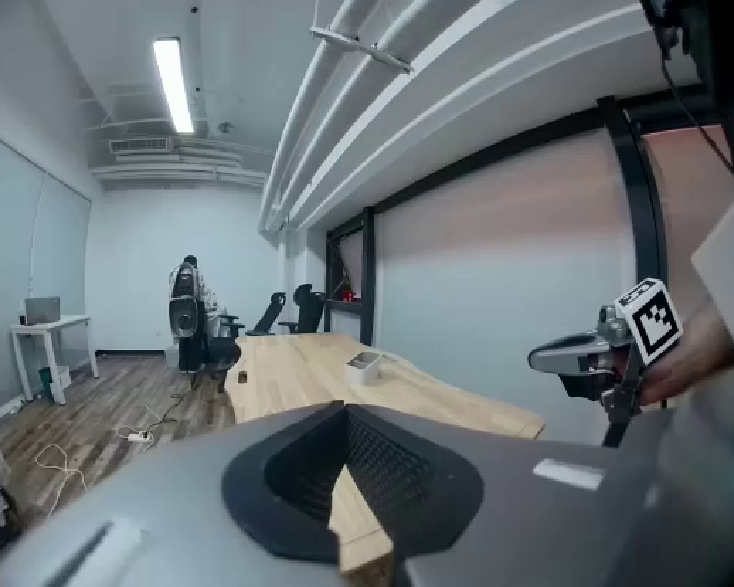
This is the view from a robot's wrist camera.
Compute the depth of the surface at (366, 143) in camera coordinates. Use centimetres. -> Around 124.1 cm
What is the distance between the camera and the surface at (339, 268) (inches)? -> Around 107.4 in
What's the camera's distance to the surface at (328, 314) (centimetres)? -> Around 277.2 cm
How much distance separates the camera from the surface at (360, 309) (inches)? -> Around 81.5 in
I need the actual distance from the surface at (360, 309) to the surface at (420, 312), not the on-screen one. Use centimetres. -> Around 73.9 cm
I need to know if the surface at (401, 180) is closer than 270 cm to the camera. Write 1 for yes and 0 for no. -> 1
